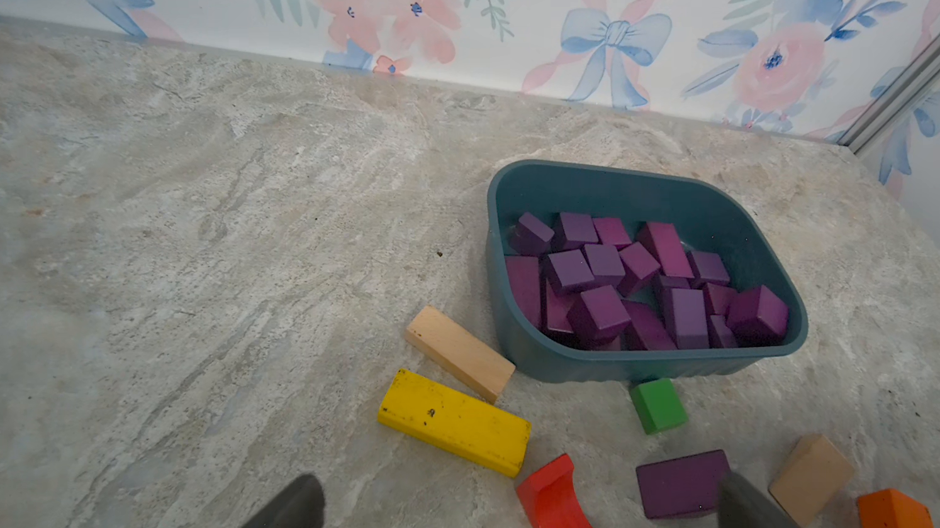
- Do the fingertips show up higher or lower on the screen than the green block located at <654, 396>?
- The fingertips are lower in the photo.
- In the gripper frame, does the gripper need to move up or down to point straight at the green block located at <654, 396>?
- In the tool frame, the vertical direction toward the green block located at <654, 396> is down.
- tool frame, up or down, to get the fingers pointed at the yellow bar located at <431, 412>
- In the gripper frame, the vertical direction toward the yellow bar located at <431, 412> is down.
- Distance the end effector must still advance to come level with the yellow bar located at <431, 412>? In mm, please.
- The yellow bar located at <431, 412> is 122 mm ahead.
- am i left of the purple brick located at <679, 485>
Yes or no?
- yes
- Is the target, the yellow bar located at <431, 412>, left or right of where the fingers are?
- I'd say left.
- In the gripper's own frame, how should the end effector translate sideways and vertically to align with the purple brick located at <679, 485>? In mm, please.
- The sideways and vertical offset from the gripper's axis to the purple brick located at <679, 485> is 97 mm to the right and 151 mm down.
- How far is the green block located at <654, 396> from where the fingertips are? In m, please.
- The green block located at <654, 396> is 0.232 m away.
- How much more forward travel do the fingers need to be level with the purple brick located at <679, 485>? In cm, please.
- The purple brick located at <679, 485>: 10.8 cm.
